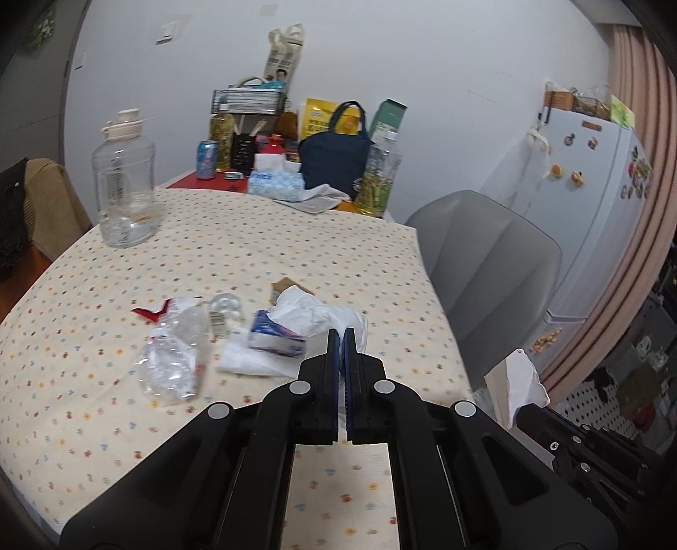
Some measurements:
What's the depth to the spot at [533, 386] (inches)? Somewhere near 4.6 in.
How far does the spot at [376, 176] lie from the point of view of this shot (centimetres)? I'd estimate 63.1 cm.
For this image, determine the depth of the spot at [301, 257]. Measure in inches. Roughly 16.9 in.
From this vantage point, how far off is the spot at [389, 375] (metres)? About 0.272 m from the camera.
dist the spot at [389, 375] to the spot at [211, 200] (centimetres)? Roughly 53.3 cm in a straight line.
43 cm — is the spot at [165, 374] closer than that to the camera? yes
